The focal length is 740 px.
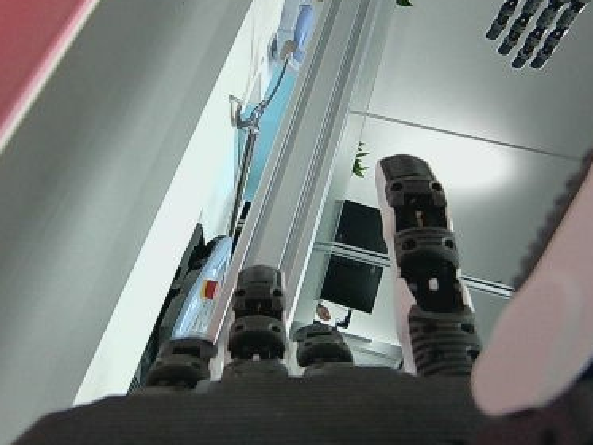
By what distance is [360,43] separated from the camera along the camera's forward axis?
679 millimetres

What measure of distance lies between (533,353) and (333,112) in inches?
20.74

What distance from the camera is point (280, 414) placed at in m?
0.108

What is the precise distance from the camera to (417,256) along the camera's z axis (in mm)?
215

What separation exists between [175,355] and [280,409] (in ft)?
0.346

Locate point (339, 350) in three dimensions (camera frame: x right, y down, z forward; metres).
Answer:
(0.013, 0.040, 0.232)

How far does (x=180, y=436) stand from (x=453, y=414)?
0.040 meters

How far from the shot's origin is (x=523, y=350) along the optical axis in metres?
0.101

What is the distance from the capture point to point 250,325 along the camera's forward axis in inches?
9.49

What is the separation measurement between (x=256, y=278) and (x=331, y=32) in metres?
0.455

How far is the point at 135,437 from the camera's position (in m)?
0.103

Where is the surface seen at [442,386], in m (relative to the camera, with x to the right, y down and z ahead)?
(0.023, 0.026, 0.121)

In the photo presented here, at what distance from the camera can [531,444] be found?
9.3 centimetres

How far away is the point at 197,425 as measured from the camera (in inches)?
4.12

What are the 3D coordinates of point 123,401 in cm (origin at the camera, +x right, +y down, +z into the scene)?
(-2.6, 2.6, 11.0)

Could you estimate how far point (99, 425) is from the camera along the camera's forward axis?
0.344 ft
